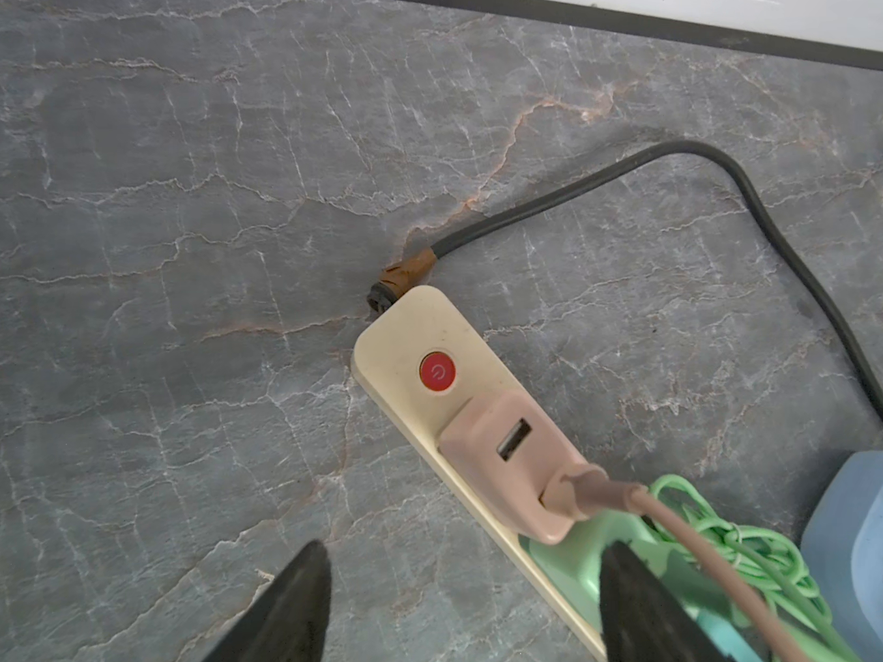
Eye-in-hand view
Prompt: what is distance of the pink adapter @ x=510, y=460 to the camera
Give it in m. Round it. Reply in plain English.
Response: About 0.13 metres.

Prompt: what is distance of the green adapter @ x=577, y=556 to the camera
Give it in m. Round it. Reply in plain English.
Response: About 0.13 metres.

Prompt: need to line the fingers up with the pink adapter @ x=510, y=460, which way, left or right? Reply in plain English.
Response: Going by the photo, right.

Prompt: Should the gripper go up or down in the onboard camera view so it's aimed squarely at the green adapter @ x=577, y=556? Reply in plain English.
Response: Shift down, then it points at the green adapter @ x=577, y=556.

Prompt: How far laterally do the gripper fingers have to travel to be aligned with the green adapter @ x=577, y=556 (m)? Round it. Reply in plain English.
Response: Should be 0.03 metres to the right.

